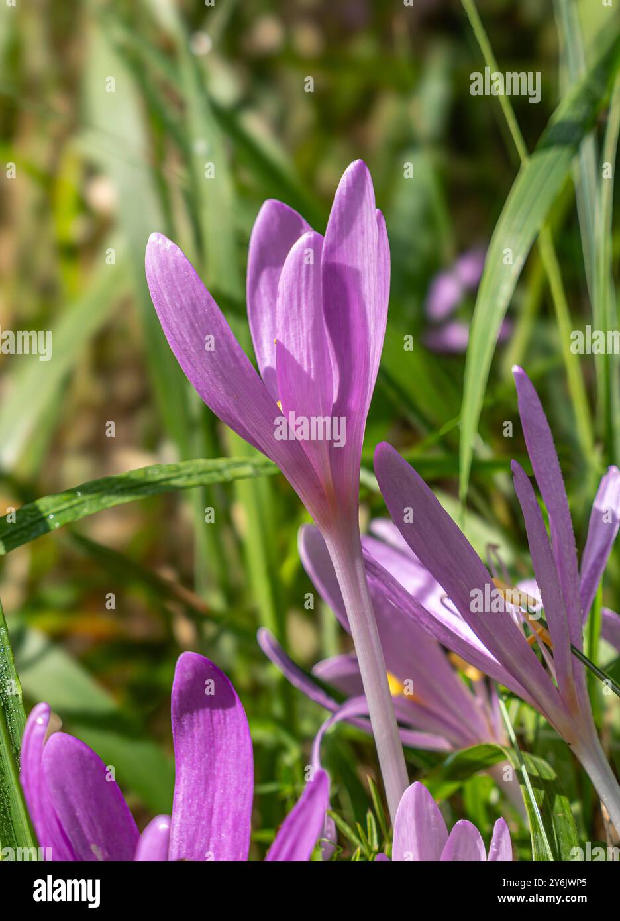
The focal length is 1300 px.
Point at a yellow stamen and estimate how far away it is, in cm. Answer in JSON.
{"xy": [525, 606], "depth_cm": 25.5}
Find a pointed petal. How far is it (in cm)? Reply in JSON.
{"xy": [355, 309], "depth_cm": 22.5}
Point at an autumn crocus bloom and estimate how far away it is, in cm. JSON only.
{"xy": [303, 381], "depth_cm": 22.6}
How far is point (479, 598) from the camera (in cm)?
22.4
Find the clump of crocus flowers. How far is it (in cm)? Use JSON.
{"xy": [200, 788], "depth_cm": 22.4}
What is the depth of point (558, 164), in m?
0.302
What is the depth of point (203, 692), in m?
0.224
